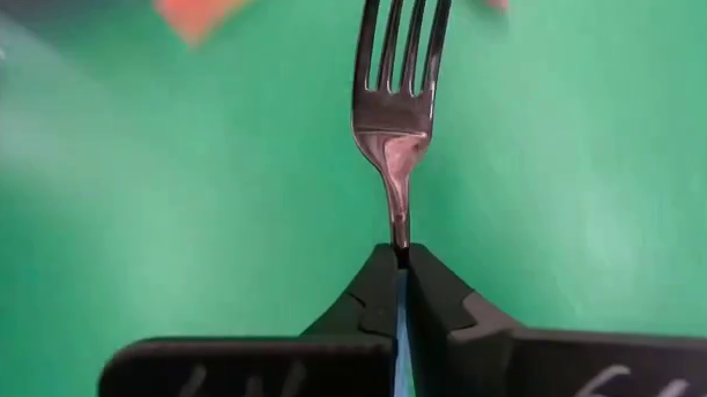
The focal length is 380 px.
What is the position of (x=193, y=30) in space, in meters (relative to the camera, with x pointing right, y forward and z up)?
(-0.103, 0.240, 0.108)

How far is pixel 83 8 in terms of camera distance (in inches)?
11.41

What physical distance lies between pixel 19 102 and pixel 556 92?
1.254 feet

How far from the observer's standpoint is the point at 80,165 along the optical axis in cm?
25.7

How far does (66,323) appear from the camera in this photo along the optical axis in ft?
0.76

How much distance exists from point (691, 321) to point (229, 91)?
234 millimetres

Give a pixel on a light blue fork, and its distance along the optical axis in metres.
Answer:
(396, 98), 0.110 metres

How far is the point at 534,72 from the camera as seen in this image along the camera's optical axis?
0.16 meters

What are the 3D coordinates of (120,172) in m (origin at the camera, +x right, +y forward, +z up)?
(-0.150, 0.240, 0.017)

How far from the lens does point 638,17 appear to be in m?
0.15

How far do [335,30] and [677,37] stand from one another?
149mm

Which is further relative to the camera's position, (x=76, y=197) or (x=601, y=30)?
(x=76, y=197)

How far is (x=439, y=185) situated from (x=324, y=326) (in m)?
0.11

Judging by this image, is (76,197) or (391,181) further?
(76,197)

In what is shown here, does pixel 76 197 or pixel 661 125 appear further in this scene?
pixel 76 197

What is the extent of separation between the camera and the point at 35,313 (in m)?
0.24

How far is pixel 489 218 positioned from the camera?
15.3 cm

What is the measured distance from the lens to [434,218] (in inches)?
6.34
